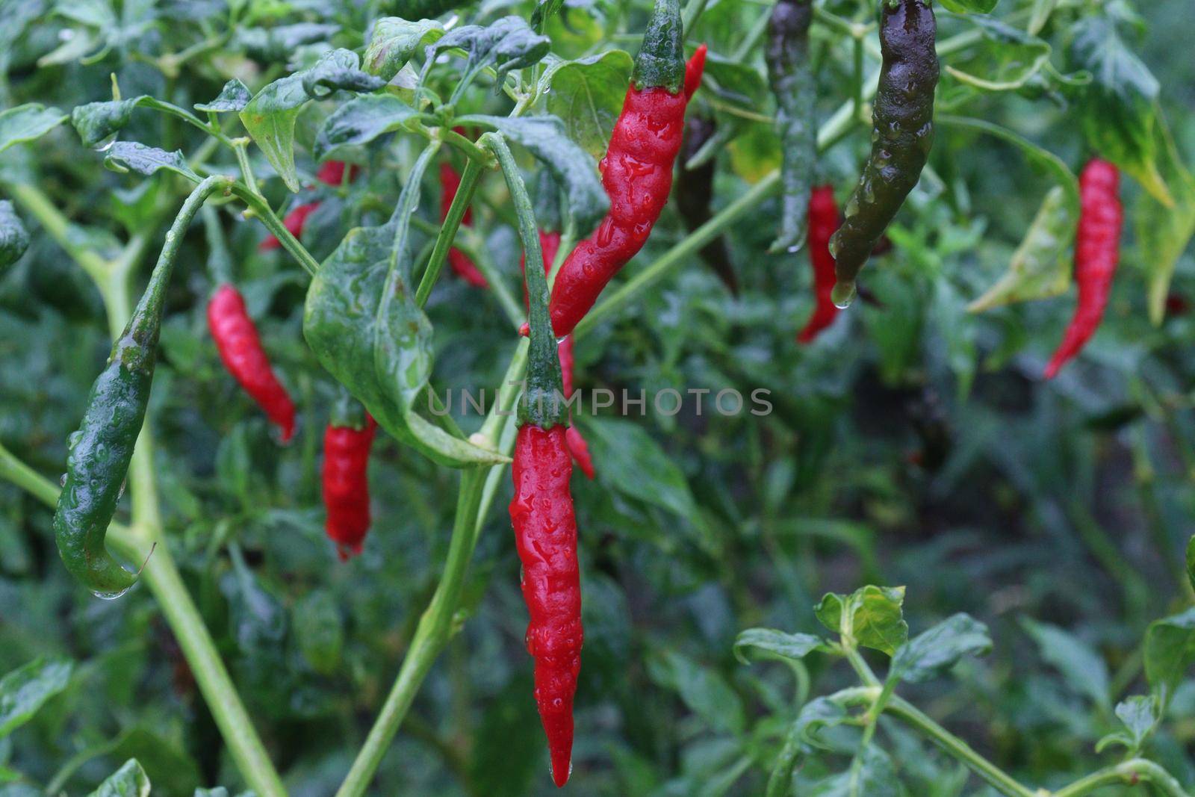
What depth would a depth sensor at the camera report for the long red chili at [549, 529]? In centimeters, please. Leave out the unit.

31.2

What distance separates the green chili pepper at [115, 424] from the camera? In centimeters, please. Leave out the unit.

29.6

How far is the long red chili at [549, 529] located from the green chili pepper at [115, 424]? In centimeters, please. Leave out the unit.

7.7

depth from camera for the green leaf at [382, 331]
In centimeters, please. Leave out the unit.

27.3

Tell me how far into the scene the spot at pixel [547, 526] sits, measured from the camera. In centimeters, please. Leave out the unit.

31.2

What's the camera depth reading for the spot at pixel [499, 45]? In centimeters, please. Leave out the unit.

28.5

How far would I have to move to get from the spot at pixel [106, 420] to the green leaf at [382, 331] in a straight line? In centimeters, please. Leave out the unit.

5.6

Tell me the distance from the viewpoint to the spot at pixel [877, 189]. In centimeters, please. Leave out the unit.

31.9

